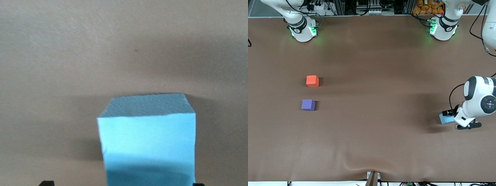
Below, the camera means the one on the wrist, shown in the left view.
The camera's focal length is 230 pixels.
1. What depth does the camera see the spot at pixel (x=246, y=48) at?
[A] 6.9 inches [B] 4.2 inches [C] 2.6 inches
[A] 6.9 inches
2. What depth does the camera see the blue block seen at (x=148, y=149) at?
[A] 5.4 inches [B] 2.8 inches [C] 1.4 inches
[A] 5.4 inches
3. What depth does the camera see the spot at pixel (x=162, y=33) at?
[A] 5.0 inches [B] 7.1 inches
[B] 7.1 inches
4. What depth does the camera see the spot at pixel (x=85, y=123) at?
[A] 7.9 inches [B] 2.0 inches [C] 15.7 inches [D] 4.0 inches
[A] 7.9 inches
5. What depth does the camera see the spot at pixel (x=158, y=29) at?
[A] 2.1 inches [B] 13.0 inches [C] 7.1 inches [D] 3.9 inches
[C] 7.1 inches
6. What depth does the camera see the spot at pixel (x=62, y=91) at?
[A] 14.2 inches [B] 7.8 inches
[B] 7.8 inches
